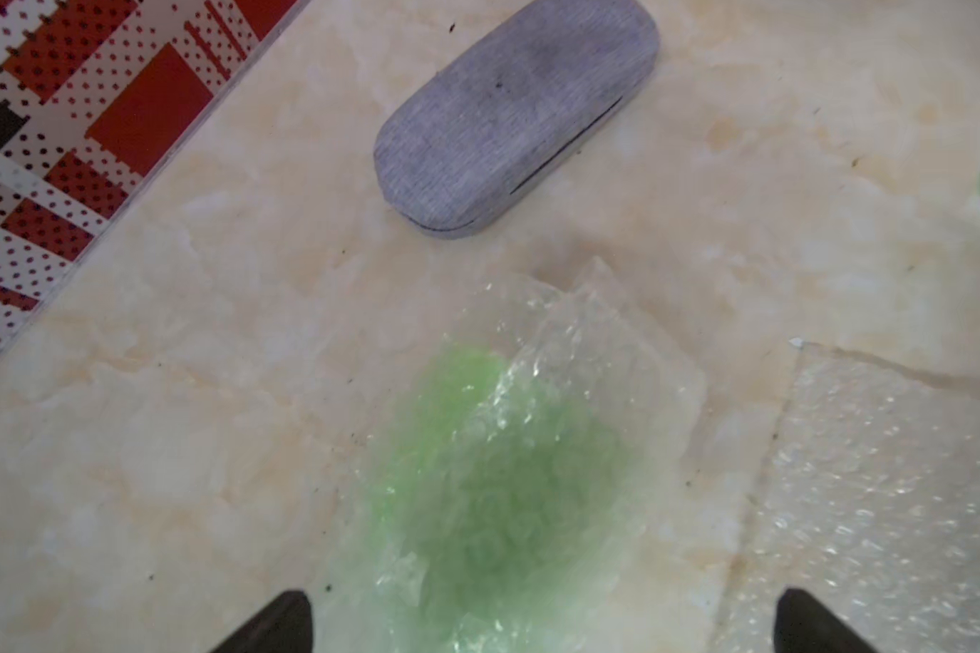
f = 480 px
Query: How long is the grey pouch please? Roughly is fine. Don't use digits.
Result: One hundred fifty-seven millimetres.
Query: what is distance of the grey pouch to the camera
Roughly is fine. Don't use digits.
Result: Two hundred nineteen millimetres.
